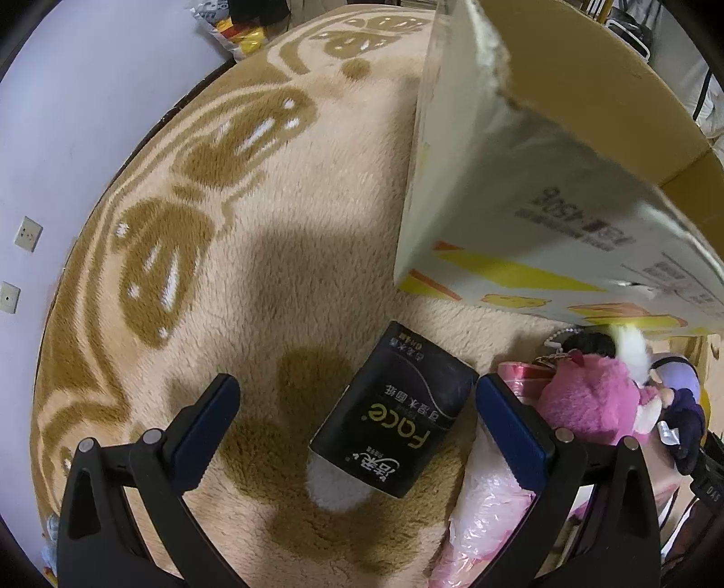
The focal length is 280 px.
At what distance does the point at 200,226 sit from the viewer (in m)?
0.146

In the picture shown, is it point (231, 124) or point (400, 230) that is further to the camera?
point (231, 124)

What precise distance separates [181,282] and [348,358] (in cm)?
10.6

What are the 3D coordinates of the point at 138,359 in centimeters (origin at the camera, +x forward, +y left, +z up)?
(13.2, 13.8, -4.0)

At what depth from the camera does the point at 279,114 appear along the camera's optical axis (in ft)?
0.546

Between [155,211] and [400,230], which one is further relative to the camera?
[155,211]

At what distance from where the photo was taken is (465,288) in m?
0.101

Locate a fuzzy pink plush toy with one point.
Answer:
(592, 403)

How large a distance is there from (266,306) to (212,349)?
0.036 meters

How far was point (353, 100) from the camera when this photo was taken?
0.540 feet

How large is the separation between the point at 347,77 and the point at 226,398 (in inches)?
9.12

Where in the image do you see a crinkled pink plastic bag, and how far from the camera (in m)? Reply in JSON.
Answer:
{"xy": [483, 516], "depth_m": 0.085}

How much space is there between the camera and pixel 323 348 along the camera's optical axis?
0.422 feet

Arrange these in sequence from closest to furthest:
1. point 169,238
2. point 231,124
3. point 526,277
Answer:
point 526,277, point 169,238, point 231,124

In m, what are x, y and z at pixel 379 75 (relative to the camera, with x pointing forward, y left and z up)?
(0.172, -0.018, 0.176)

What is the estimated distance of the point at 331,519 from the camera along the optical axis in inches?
4.00

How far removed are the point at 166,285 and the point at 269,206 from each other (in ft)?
0.265

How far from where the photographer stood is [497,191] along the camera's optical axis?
37 millimetres

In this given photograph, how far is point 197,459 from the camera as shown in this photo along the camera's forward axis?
64 millimetres
